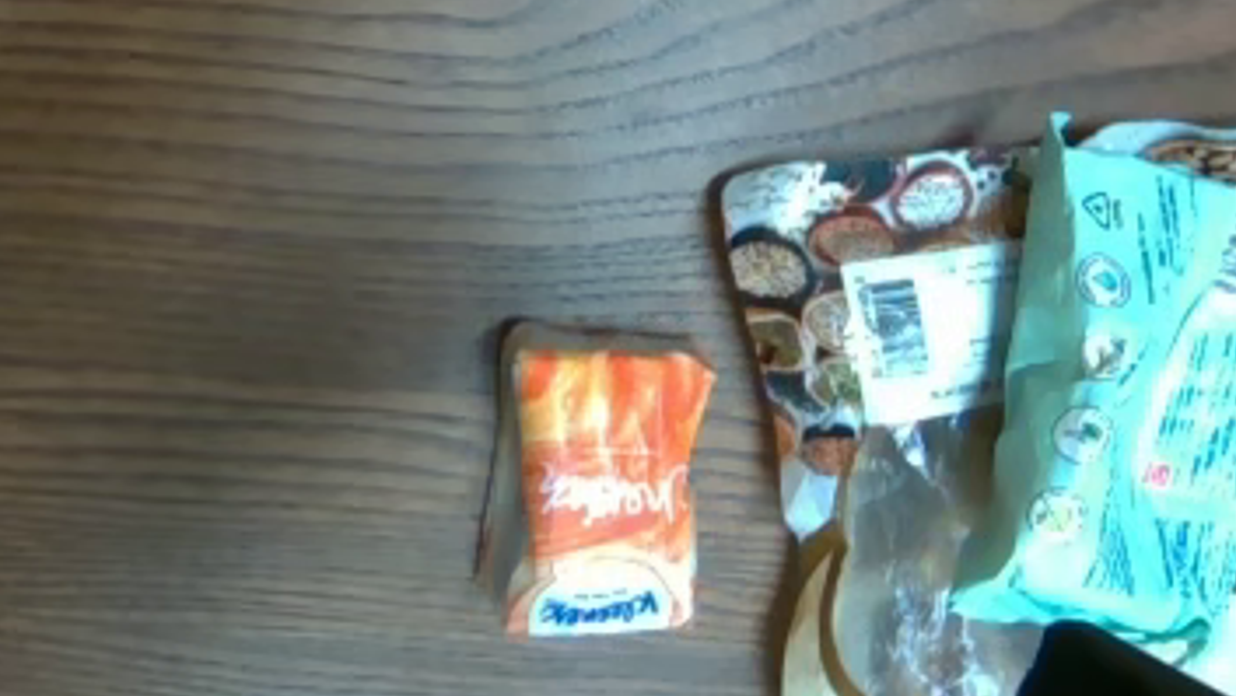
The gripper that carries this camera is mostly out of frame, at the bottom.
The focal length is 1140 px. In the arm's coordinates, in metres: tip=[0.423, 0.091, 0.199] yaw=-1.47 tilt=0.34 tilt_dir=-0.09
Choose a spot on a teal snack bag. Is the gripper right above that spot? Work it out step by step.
Teal snack bag: at (1171, 215)
Going straight down, the gripper lands at: (415, 302)
Gap right in the image ≈ 0.176 m
Gap up in the image ≈ 0.026 m
Image right, in the arm's axes = (cos(yaw), sin(yaw)) = (cos(-1.47), sin(-1.47)) = (0.101, -0.995)
Image up, in the arm's axes = (-sin(yaw), cos(yaw)) = (0.995, 0.101)
Move = gap right × image right + gap up × image up = 0.176 × (0.101, -0.995) + 0.026 × (0.995, 0.101) = (0.044, -0.172) m
Goal = tip + move = (0.423, 0.091) + (0.044, -0.172) = (0.467, -0.081) m
Distance to move = √(0.044² + (-0.172)²) = 0.178 m
Lined up (within 0.02 m)? 0.178 ≥ 0.02, so no
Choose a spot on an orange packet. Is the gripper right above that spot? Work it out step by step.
Orange packet: at (586, 564)
Going straight down, the gripper lands at: (415, 302)
Gap right in the image ≈ 0.041 m
Gap up in the image ≈ -0.059 m
Image right, in the arm's axes = (cos(yaw), sin(yaw)) = (cos(-1.47), sin(-1.47)) = (0.101, -0.995)
Image up, in the arm's axes = (-sin(yaw), cos(yaw)) = (0.995, 0.101)
Move = gap right × image right + gap up × image up = 0.041 × (0.101, -0.995) + (-0.059) × (0.995, 0.101) = (-0.055, -0.047) m
Goal = tip + move = (0.423, 0.091) + (-0.055, -0.047) = (0.368, 0.044) m
Distance to move = √((-0.055)² + (-0.047)²) = 0.072 m
Lined up (within 0.02 m)? 0.072 ≥ 0.02, so no
